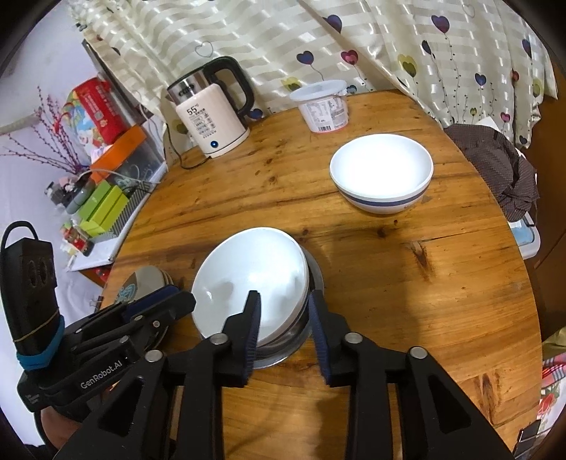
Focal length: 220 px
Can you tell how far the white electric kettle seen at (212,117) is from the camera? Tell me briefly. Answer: Maybe 44.9 cm.
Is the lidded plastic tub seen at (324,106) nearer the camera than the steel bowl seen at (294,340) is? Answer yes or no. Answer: No.
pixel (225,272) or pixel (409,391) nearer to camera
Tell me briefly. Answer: Pixel (409,391) sits closer.
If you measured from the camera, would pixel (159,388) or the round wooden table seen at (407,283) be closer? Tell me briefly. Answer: Closer: pixel (159,388)
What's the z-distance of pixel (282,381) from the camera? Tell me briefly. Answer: Somewhere near 16.8 cm.
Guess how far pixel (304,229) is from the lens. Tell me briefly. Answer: I'd estimate 26.6 cm.
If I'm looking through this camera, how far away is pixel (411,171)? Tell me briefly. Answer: About 20.8 cm.
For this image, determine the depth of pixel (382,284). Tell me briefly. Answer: Looks like 18.8 cm.
